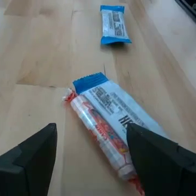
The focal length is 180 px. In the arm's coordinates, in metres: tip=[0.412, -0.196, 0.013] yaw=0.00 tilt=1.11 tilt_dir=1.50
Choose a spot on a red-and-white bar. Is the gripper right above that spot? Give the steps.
Red-and-white bar: at (99, 131)
Where the gripper would land: (90, 136)
Offset right in the picture ≈ 0.006 m
Offset up in the picture ≈ 0.002 m
Picture right, in the arm's axes = (cos(yaw), sin(yaw)) = (cos(0.00), sin(0.00)) = (1.000, 0.000)
Picture up, in the arm's axes = (-sin(yaw), cos(yaw)) = (0.000, 1.000)
Move = offset right × picture right + offset up × picture up = 0.006 × (1.000, 0.000) + 0.002 × (0.000, 1.000) = (0.006, 0.002) m
Target = tip + move = (0.412, -0.196) + (0.006, 0.002) = (0.418, -0.194) m
Length of the move = √(0.006² + 0.002²) = 0.006 m
Lined up (within 0.02 m)? 0.006 < 0.02, so yes
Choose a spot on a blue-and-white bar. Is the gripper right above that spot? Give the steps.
Blue-and-white bar: at (119, 109)
Where the gripper would land: (90, 136)
Offset right in the picture ≈ 0.022 m
Offset up in the picture ≈ 0.021 m
Picture right, in the arm's axes = (cos(yaw), sin(yaw)) = (cos(0.00), sin(0.00)) = (1.000, 0.000)
Picture up, in the arm's axes = (-sin(yaw), cos(yaw)) = (0.000, 1.000)
Move = offset right × picture right + offset up × picture up = 0.022 × (1.000, 0.000) + 0.021 × (0.000, 1.000) = (0.022, 0.021) m
Target = tip + move = (0.412, -0.196) + (0.022, 0.021) = (0.434, -0.175) m
Length of the move = √(0.022² + 0.021²) = 0.030 m
Lined up (within 0.02 m)? 0.030 ≥ 0.02, so no
